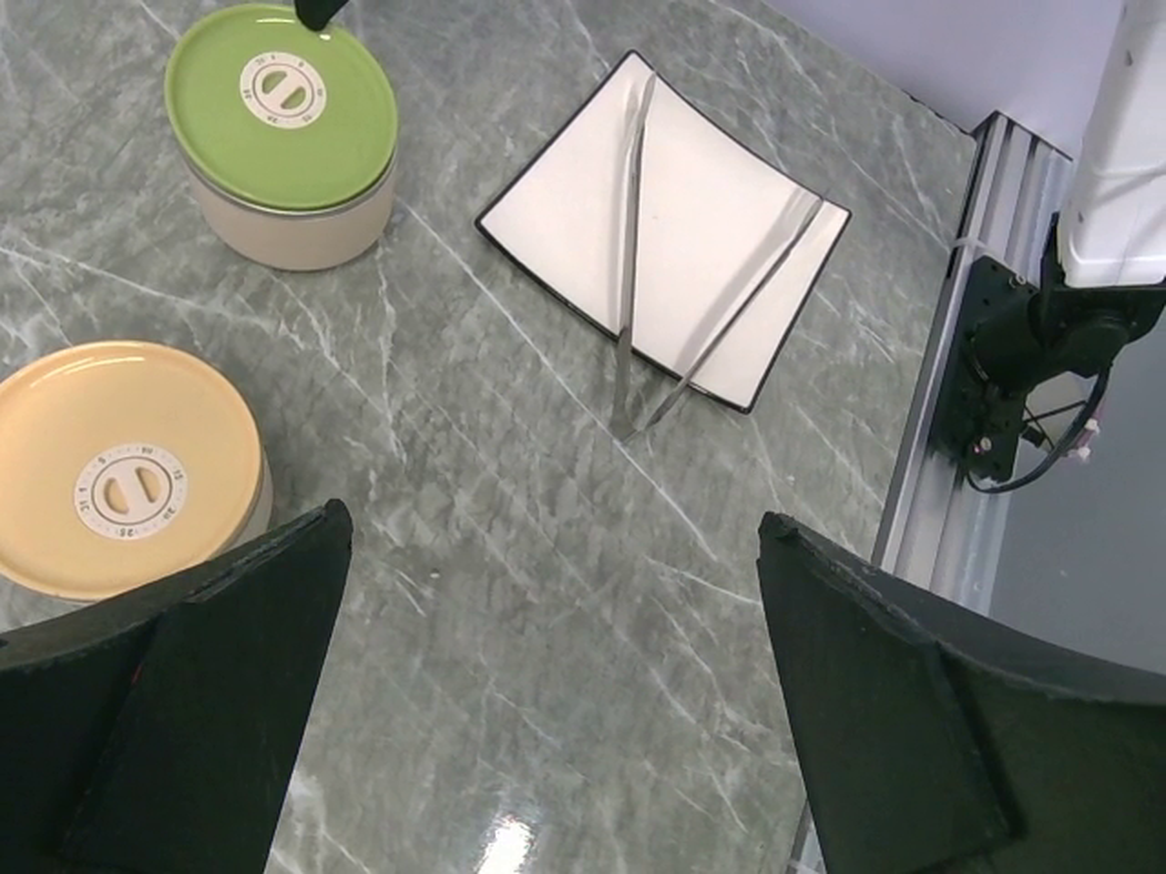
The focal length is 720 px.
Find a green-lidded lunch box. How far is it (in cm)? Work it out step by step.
Position in the image: (283, 110)
Opposite edges: (175, 136), (396, 136)
Apparent size = 396 - 175 = 221 px
Real size: about 10.9 cm
Distance from the camera = focal length * real size / apparent size = 720 * 10.9 / 221 = 35.5 cm
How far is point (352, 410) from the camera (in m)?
0.413
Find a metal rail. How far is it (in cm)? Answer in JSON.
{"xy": [915, 508], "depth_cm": 50.7}
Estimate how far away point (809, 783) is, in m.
0.116
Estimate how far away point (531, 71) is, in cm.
53.5
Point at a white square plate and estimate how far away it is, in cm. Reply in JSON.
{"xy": [565, 201], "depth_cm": 48.5}
